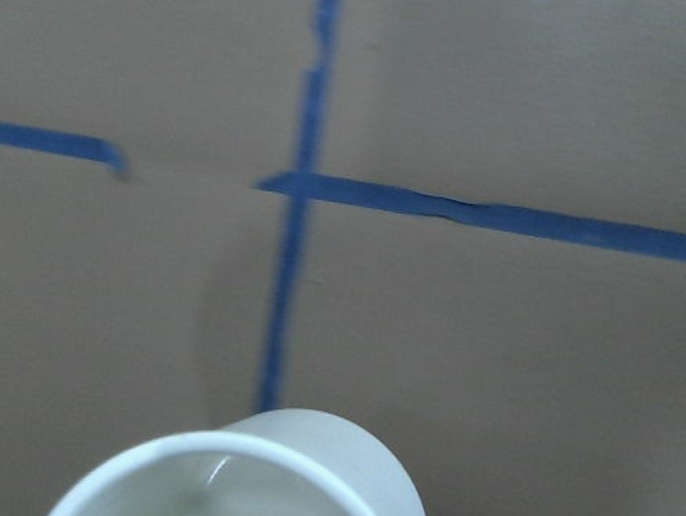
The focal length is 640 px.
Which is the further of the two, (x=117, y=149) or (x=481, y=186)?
(x=117, y=149)

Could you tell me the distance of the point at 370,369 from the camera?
257 millimetres

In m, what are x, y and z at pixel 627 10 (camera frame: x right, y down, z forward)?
(0.105, -0.091, 0.236)

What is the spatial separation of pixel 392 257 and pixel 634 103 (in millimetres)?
106

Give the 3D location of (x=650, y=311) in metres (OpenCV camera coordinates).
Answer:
(0.113, 0.020, 0.232)

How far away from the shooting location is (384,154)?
25.7 centimetres

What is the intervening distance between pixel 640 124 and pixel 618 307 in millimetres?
68

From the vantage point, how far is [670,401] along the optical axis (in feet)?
0.754

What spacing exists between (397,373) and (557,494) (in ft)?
0.246

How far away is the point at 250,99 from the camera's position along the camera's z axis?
0.272 meters

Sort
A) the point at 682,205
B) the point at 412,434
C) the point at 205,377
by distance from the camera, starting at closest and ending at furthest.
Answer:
the point at 682,205, the point at 412,434, the point at 205,377

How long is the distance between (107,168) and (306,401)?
0.136m

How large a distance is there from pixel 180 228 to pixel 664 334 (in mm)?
197

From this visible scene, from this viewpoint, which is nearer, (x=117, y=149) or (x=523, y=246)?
(x=523, y=246)

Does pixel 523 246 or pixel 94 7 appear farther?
pixel 94 7

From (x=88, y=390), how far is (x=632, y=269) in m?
0.234

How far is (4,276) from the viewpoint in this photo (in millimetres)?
300

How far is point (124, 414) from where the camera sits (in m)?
0.284

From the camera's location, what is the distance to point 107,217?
287 mm

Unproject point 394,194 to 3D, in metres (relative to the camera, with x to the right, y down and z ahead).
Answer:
(0.020, -0.025, 0.256)

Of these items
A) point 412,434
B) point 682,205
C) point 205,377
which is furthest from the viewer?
point 205,377

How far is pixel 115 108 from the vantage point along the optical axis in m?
0.287

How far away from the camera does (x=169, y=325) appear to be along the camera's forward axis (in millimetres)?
279
